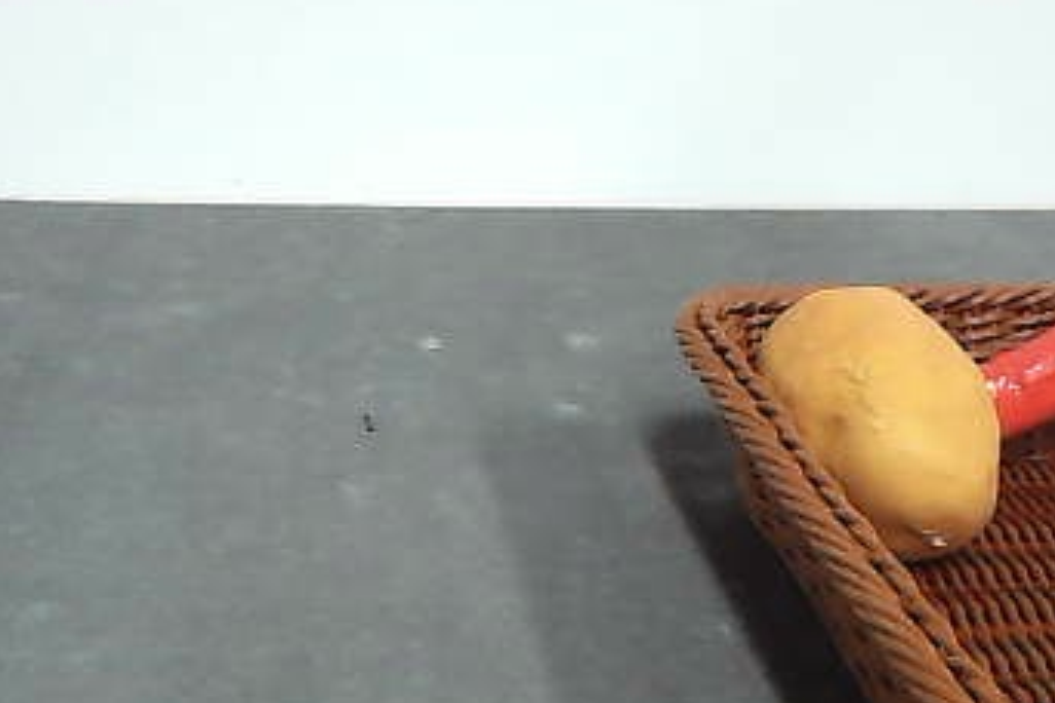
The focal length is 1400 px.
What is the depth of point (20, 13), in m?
0.671
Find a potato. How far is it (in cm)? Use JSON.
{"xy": [886, 396], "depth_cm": 38.5}
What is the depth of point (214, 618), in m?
0.391
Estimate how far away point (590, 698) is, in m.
0.367
